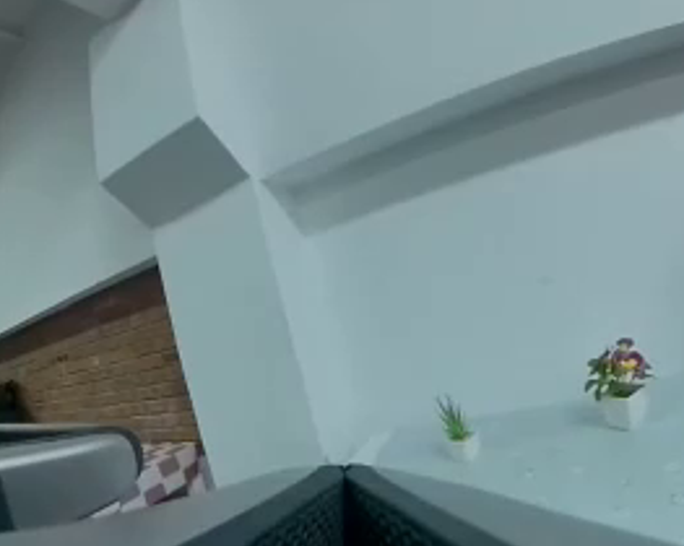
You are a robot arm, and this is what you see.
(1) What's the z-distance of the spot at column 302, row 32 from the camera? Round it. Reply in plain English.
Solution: I'd say 0.93 m.
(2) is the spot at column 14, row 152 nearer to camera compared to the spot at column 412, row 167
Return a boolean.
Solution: False
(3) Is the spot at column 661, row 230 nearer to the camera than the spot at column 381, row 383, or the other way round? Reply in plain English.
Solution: Pretty sure it's the spot at column 661, row 230.
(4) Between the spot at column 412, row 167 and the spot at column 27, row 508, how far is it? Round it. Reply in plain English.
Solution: Straight line: 1.00 m.
